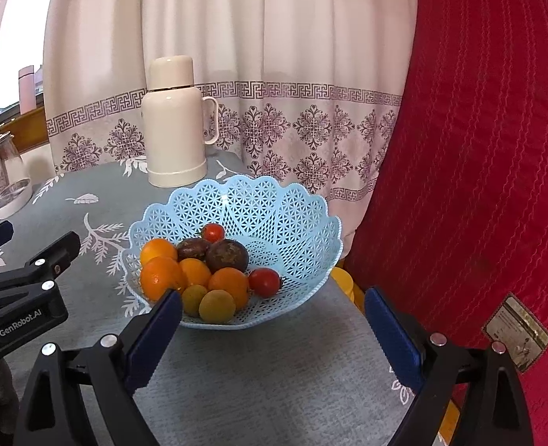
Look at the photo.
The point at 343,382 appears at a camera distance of 144 mm.
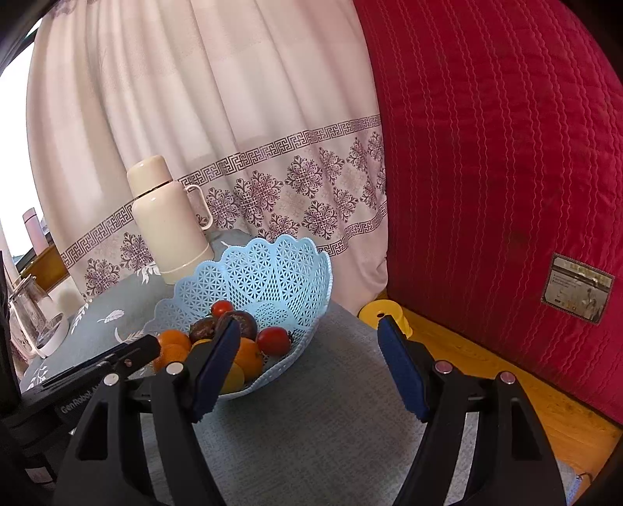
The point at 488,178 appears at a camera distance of 580 mm.
